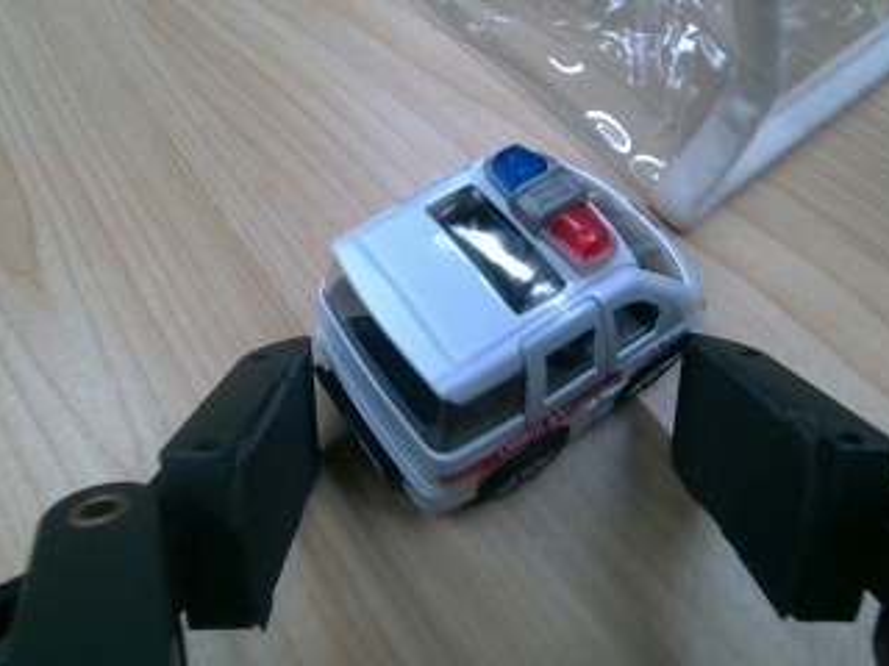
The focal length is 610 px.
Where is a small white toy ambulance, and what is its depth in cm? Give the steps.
Location: (515, 301)
Opposite edges: (345, 418), (645, 217)
Size in pixels = √((645 - 345)² + (418 - 217)²) = 361 px
Actual size ≈ 5.1 cm
Depth = focal length × actual size / size in pixels = 610 × 5.1 / 361 = 8.6 cm
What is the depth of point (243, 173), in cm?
13.6
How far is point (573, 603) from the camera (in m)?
0.095
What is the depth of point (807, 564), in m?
0.065
